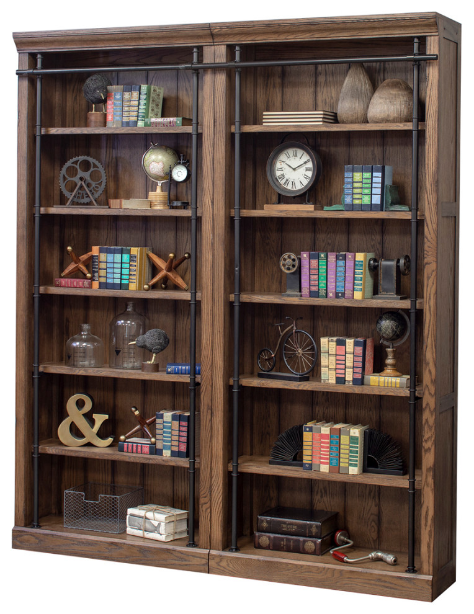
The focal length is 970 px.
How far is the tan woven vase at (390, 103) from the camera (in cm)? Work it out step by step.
Edge pixels: (367, 109), (412, 109)
Physical span ≈ 21.6 cm
Span in pixels = 412 − 367 = 45 px
Depth = focal length × physical span / span in pixels = 970 × 21.6 / 45 = 465.6 cm
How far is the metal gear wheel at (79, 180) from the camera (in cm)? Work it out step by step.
Edge pixels: (82, 155), (82, 203)
Physical span ≈ 26.4 cm
Span in pixels = 203 − 155 = 48 px
Depth = focal length × physical span / span in pixels = 970 × 26.4 / 48 = 533.5 cm
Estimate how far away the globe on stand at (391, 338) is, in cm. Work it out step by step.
Edge pixels: (393, 311), (393, 377)
Physical span ≈ 32.0 cm
Span in pixels = 377 − 311 = 66 px
Depth = focal length × physical span / span in pixels = 970 × 32.0 / 66 = 470.3 cm
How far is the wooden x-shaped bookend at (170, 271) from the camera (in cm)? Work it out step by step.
Edge pixels: (143, 288), (188, 288)
Physical span ≈ 24.0 cm
Span in pixels = 188 − 143 = 45 px
Depth = focal length × physical span / span in pixels = 970 × 24.0 / 45 = 517.3 cm
